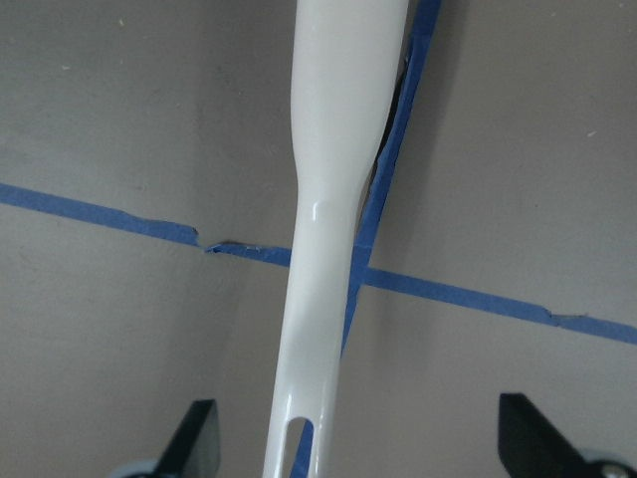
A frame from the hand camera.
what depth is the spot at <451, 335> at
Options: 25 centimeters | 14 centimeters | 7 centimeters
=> 25 centimeters
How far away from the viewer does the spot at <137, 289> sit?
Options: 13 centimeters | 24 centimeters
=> 24 centimeters
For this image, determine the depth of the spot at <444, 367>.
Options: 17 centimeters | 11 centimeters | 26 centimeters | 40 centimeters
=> 26 centimeters
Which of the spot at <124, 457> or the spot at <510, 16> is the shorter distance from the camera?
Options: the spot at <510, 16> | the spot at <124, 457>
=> the spot at <510, 16>
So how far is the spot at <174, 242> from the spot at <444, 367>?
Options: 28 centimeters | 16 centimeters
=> 16 centimeters
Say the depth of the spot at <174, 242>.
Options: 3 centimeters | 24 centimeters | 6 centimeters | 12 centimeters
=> 24 centimeters
